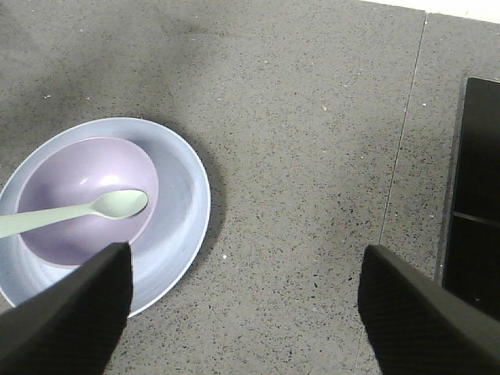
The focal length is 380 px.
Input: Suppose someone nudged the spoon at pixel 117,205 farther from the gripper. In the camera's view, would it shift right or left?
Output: left
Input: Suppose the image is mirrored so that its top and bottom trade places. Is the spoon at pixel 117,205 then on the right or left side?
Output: left
